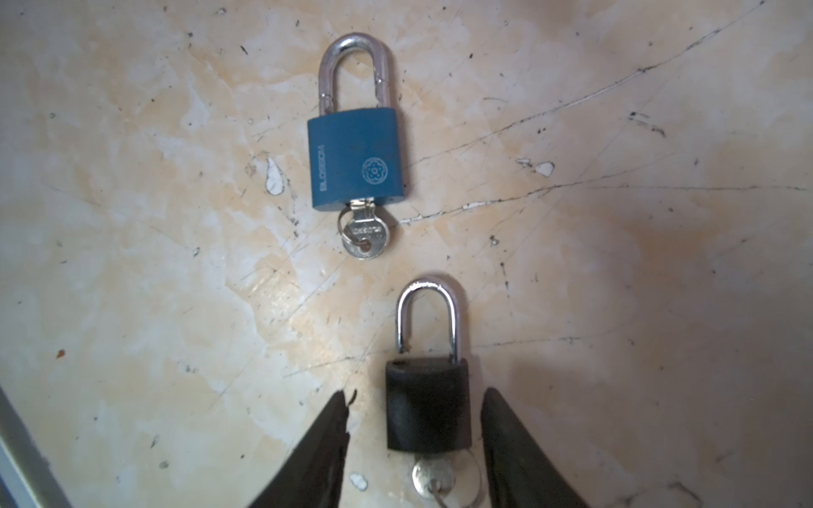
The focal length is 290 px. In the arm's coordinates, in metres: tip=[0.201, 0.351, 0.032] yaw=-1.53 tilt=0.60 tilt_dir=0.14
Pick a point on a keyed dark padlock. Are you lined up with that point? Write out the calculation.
Keyed dark padlock: pixel (427, 383)
Going straight down, the gripper lands at: (410, 399)
Error right in the image ≈ 0.006 m
Error up in the image ≈ 0.005 m
Image right, in the arm's axes = (cos(yaw), sin(yaw)) = (cos(-1.53), sin(-1.53)) = (0.041, -0.999)
Image up, in the arm's axes = (-sin(yaw), cos(yaw)) = (0.999, 0.041)
Move = error right × image right + error up × image up = 0.006 × (0.041, -0.999) + 0.005 × (0.999, 0.041) = (0.005, -0.006) m
Target = tip + move = (0.201, 0.351) + (0.005, -0.006) = (0.206, 0.345) m
Distance to move = √(0.005² + (-0.006)²) = 0.008 m
Lined up (within 0.02 m)? 0.008 < 0.02, so yes
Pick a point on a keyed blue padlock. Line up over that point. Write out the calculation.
Keyed blue padlock: pixel (354, 147)
Going straight down, the gripper lands at: (410, 399)
Error right in the image ≈ -0.021 m
Error up in the image ≈ 0.089 m
Image right, in the arm's axes = (cos(yaw), sin(yaw)) = (cos(-1.53), sin(-1.53)) = (0.041, -0.999)
Image up, in the arm's axes = (-sin(yaw), cos(yaw)) = (0.999, 0.041)
Move = error right × image right + error up × image up = -0.021 × (0.041, -0.999) + 0.089 × (0.999, 0.041) = (0.088, 0.025) m
Target = tip + move = (0.201, 0.351) + (0.088, 0.025) = (0.289, 0.376) m
Distance to move = √(0.088² + 0.025²) = 0.091 m
Lined up already (within 0.02 m)? 0.091 ≥ 0.02, so no
